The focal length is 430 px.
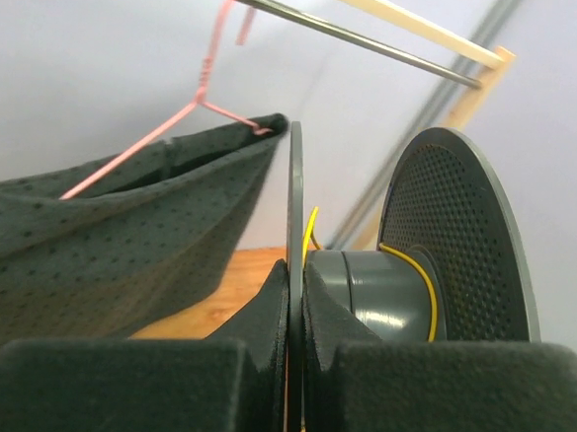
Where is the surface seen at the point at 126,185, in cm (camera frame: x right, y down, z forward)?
(-14.4, -2.7, 38.3)

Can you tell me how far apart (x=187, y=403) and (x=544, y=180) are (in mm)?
840

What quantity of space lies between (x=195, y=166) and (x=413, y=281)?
334 millimetres

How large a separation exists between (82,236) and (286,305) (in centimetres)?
30.9

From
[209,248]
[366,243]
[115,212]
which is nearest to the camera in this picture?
[115,212]

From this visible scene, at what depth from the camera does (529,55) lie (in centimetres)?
74.7

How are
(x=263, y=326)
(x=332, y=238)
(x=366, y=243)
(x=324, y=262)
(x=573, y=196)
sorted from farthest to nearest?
1. (x=332, y=238)
2. (x=366, y=243)
3. (x=573, y=196)
4. (x=324, y=262)
5. (x=263, y=326)

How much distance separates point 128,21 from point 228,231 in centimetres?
30.6

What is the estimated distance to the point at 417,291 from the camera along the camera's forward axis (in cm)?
16.9

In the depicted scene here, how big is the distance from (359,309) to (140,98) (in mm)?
517

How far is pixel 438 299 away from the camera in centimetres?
16.5

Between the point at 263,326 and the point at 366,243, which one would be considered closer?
the point at 263,326

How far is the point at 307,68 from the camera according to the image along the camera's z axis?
68.6cm

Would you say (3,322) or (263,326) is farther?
(3,322)

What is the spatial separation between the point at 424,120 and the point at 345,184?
22.0 centimetres

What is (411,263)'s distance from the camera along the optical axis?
180mm

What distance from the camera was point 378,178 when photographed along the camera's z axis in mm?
998

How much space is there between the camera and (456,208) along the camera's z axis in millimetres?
157

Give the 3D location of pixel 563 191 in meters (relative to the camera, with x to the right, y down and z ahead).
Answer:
(0.468, -0.041, 0.708)

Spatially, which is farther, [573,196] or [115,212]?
[573,196]

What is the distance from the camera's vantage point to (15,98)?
1.670 feet

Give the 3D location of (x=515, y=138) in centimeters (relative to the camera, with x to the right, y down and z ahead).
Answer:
(41.6, -14.2, 76.9)

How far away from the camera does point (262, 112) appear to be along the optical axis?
70.9 cm
